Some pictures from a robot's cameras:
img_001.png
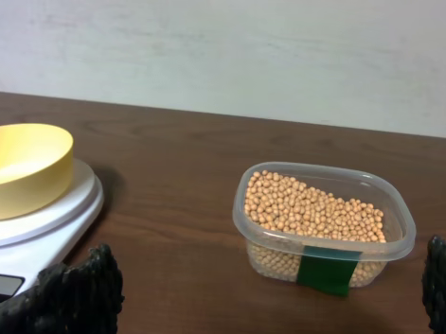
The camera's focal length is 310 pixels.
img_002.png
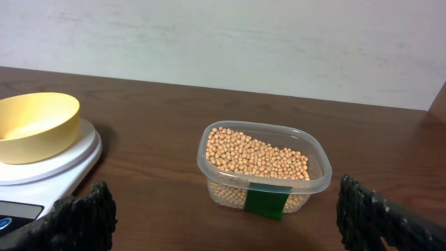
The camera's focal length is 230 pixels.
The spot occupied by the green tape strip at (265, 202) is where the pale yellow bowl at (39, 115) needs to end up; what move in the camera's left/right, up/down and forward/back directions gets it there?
32.0 centimetres to the right, 10.6 centimetres down, 6.0 centimetres back
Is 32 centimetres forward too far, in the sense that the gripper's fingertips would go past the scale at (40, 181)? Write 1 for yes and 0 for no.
1
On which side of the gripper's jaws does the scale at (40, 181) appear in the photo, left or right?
Left
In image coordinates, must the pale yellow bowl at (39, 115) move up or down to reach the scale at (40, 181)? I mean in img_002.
Down
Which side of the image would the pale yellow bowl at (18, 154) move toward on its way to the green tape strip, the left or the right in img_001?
Right
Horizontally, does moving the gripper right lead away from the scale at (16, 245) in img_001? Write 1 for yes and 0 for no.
1
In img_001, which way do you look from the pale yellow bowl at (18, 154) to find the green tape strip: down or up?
Down
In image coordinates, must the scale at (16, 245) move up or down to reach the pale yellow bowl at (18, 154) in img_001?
Up
